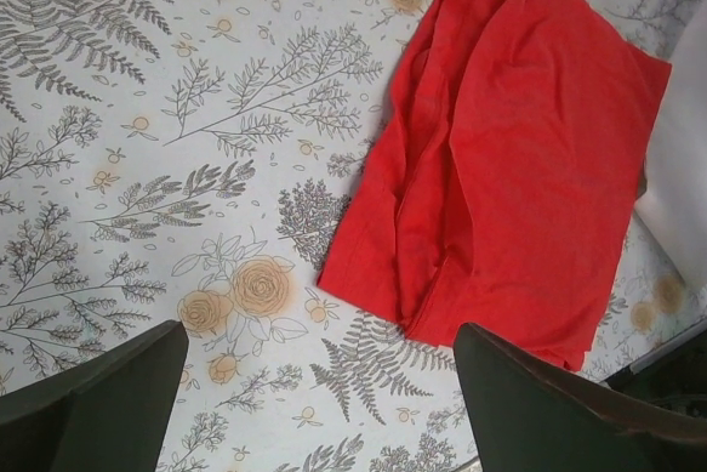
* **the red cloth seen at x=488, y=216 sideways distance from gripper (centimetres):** 12 to the right
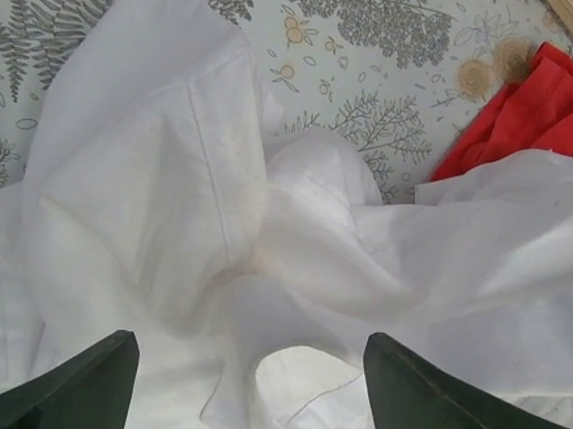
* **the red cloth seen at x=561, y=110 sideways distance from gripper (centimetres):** 22 to the right
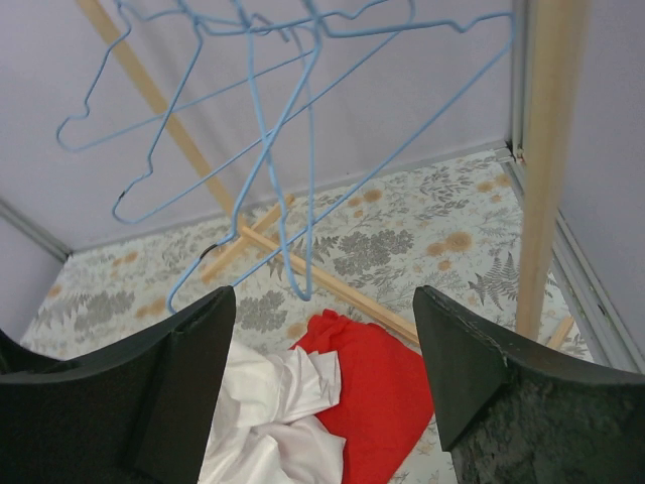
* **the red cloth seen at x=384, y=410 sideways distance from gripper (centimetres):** 8 to the right
